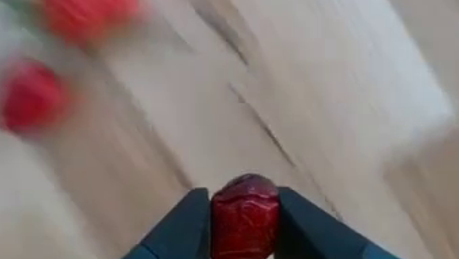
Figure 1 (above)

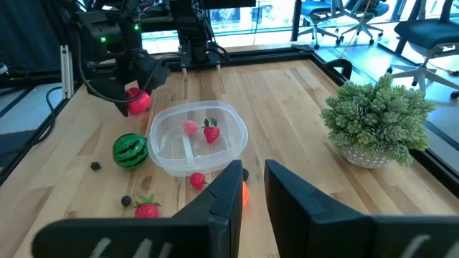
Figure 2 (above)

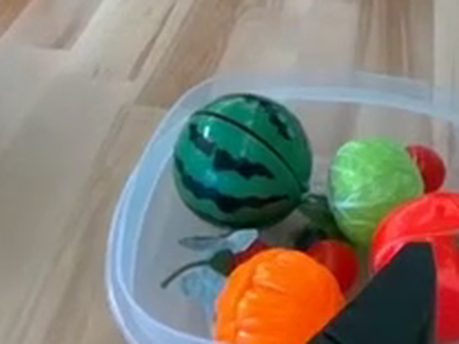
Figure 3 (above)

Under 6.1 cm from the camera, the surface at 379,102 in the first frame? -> No.
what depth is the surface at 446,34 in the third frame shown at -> Approximately 47.9 cm.
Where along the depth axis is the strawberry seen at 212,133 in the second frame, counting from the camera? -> Approximately 44.9 cm.
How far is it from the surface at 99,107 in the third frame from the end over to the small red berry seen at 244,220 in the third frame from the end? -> Approximately 7.9 cm.
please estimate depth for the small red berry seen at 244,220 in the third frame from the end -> Approximately 9.3 cm.
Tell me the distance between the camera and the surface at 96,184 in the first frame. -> Approximately 15.1 cm.
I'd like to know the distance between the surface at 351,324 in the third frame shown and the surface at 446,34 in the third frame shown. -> Approximately 44.0 cm.
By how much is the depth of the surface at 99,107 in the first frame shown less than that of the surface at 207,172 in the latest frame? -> 16.5 cm.
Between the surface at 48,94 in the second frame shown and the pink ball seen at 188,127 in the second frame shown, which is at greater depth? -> The surface at 48,94 in the second frame shown.
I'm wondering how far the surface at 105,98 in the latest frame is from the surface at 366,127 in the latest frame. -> Approximately 15.2 cm.
